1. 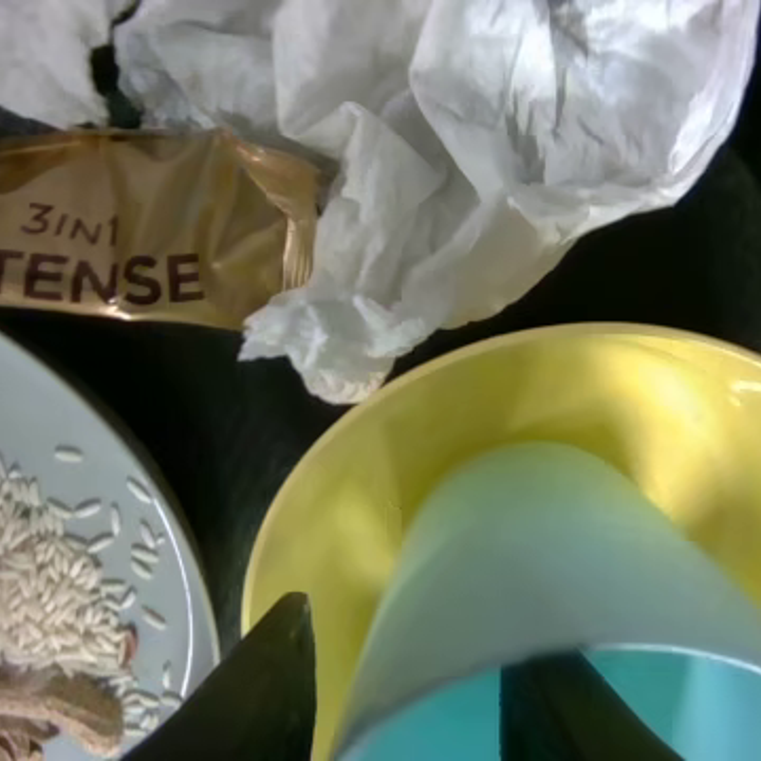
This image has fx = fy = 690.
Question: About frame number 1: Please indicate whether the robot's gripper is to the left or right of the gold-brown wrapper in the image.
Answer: right

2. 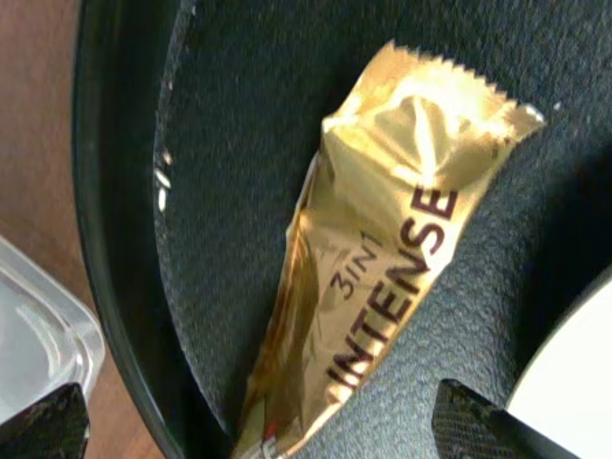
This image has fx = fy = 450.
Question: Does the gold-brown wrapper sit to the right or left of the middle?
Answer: right

